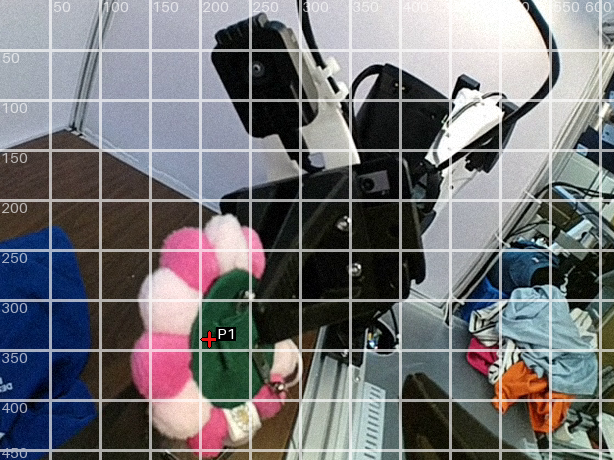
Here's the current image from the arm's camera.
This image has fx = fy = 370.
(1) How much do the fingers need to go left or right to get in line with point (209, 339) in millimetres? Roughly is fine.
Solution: Left 19 millimeters
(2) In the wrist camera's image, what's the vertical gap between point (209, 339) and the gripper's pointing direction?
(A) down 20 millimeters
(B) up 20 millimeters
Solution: B
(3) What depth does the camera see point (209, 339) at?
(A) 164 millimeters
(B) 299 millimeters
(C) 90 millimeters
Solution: C
